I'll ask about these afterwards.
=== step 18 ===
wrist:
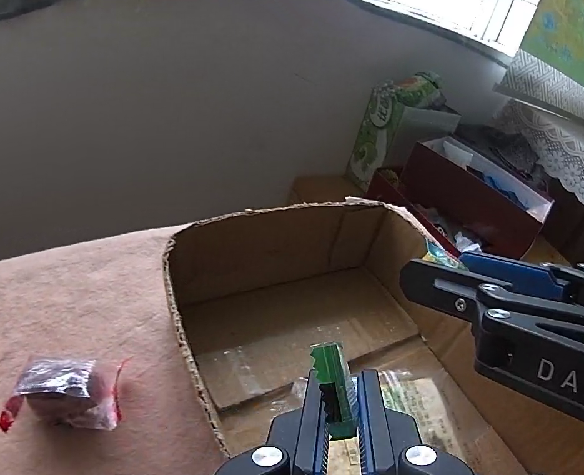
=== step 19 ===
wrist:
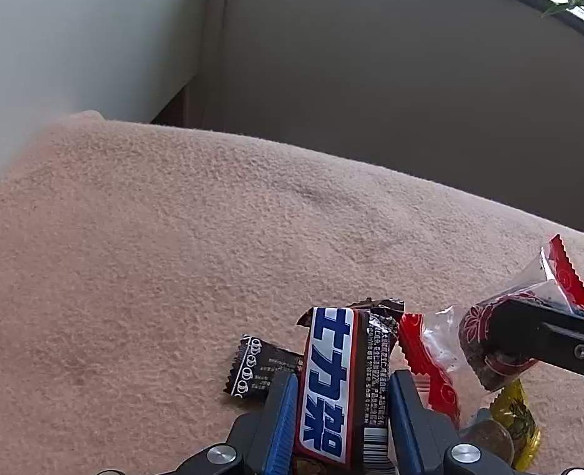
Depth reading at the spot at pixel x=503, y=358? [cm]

roughly 12 centimetres

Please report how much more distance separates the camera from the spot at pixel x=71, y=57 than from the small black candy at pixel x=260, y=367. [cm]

roughly 13 centimetres

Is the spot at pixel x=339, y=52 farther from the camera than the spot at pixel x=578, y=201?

no

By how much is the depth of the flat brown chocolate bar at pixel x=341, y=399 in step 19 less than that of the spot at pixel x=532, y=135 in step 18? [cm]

86 centimetres

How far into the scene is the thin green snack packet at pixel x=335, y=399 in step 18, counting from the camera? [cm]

roughly 10 centimetres

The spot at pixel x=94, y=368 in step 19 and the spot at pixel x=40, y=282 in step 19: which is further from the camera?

the spot at pixel x=40, y=282 in step 19

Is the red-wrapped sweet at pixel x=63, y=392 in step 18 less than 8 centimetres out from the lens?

no

